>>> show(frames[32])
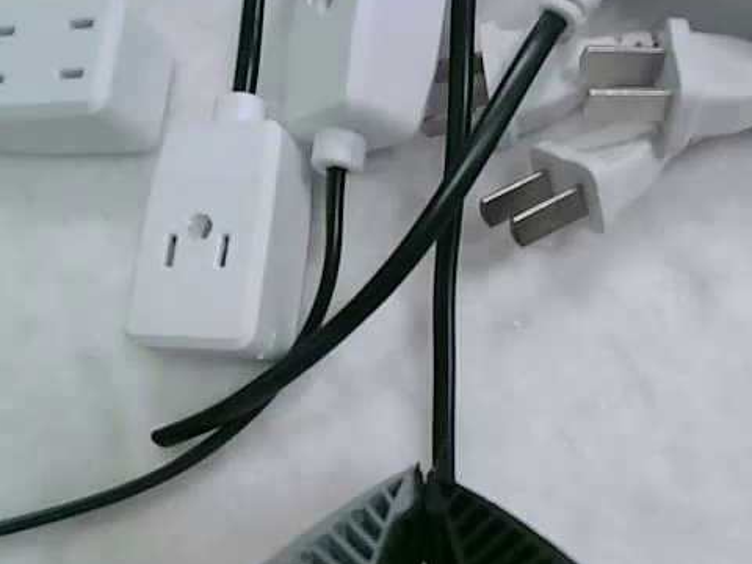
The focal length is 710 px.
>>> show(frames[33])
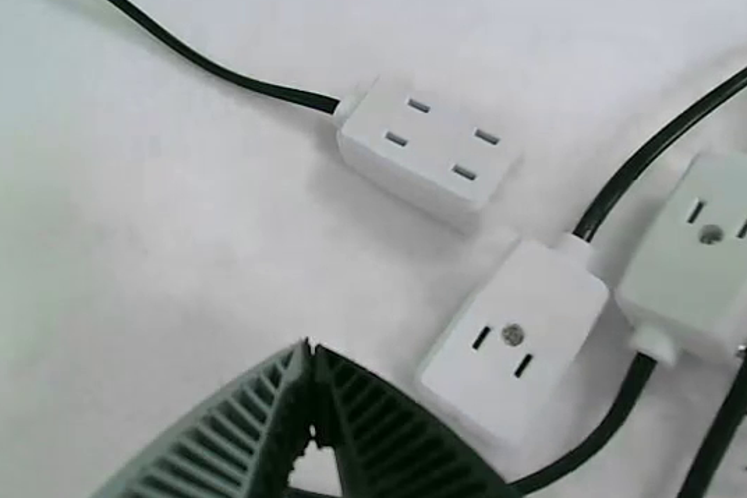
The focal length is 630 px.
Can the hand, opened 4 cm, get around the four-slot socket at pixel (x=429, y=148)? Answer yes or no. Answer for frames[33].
Yes.
